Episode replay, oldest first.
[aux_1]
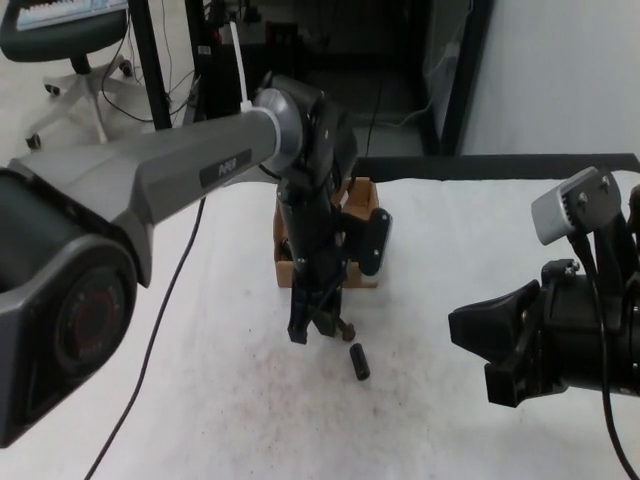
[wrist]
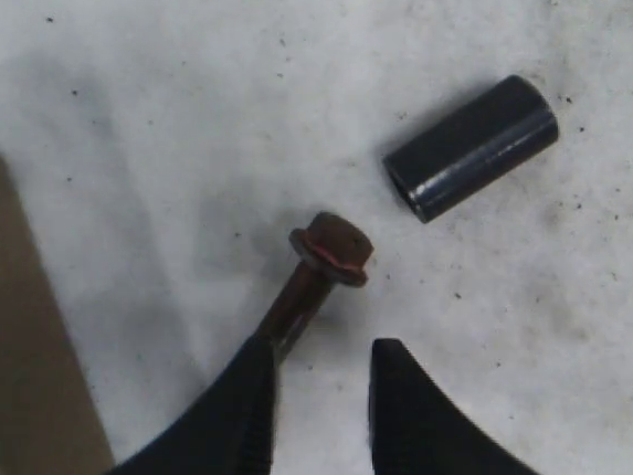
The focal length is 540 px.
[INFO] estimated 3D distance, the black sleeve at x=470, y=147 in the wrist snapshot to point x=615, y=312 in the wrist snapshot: 2.3 in
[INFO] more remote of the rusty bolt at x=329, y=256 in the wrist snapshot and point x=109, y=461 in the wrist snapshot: Point x=109, y=461 in the wrist snapshot
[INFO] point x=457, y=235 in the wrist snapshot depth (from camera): 5.3 in
